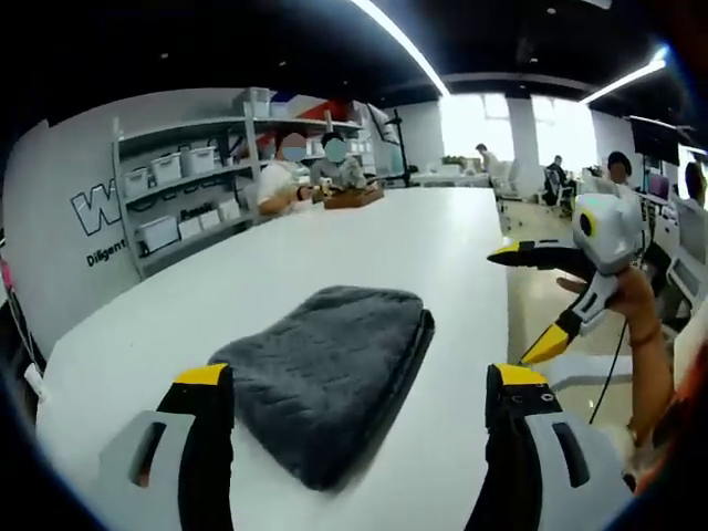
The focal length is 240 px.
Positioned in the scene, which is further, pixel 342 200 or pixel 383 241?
pixel 342 200

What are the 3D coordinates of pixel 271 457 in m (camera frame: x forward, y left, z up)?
(0.150, 0.080, -0.176)

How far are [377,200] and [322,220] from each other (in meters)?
0.524

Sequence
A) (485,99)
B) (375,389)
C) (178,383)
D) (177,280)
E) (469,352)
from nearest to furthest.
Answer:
1. (178,383)
2. (375,389)
3. (469,352)
4. (177,280)
5. (485,99)

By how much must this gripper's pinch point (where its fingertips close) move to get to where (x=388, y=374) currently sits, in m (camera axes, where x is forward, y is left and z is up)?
(0.085, -0.032, -0.055)

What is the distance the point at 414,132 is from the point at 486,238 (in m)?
5.563

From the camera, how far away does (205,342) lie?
322 millimetres

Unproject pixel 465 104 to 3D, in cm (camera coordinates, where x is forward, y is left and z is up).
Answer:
(430.9, -260.8, 393.8)

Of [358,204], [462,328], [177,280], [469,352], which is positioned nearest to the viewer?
[469,352]

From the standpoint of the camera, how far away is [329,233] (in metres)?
0.845

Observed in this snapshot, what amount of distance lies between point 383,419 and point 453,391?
7.7 cm

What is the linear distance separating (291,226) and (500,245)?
0.918 meters

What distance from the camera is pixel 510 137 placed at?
4059mm

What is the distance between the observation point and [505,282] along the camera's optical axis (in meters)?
0.371

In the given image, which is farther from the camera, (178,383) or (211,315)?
(211,315)

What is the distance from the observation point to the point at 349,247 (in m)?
0.674

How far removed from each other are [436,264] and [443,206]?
28.12 inches

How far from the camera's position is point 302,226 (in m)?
1.069

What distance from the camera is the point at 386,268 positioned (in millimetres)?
504

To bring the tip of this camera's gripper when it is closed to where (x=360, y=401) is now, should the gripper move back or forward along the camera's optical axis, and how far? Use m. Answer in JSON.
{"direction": "forward", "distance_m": 0.057}

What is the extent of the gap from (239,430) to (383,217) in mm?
918

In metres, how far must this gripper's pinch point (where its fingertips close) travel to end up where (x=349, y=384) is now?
0.096

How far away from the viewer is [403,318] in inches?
11.37

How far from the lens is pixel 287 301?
42.6cm

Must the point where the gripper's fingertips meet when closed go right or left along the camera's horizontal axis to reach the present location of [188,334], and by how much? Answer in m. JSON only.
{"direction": "left", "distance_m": 0.318}

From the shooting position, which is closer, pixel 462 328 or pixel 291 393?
pixel 291 393

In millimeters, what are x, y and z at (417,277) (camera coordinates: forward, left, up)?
(446, -114, -22)
